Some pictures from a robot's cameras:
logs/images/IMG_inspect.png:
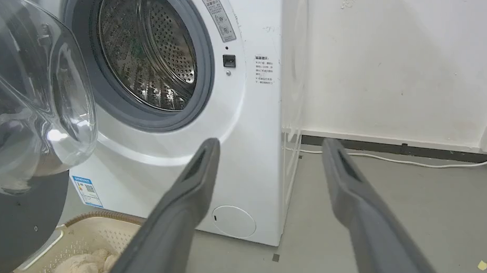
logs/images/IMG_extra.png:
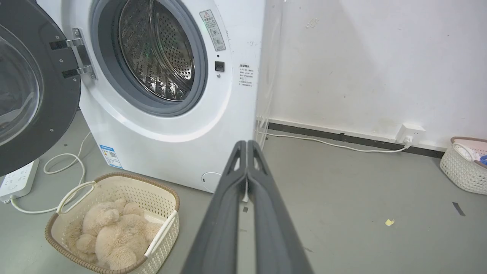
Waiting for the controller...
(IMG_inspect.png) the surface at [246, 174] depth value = 54.6 cm
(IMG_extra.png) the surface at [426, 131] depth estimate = 86.0 cm
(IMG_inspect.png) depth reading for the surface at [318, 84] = 92.7 cm
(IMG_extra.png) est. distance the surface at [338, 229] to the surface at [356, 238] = 5.6 cm
